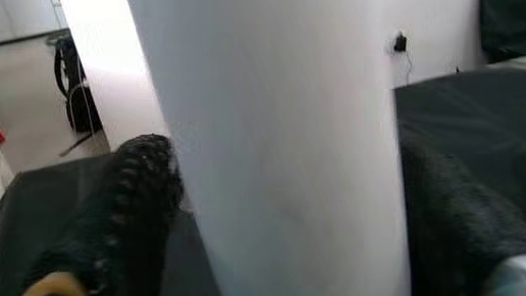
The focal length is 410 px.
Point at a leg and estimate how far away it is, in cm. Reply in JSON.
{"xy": [264, 97], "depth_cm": 5.5}
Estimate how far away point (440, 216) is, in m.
0.061
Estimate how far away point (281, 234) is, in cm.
6.0
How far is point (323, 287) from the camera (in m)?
0.062
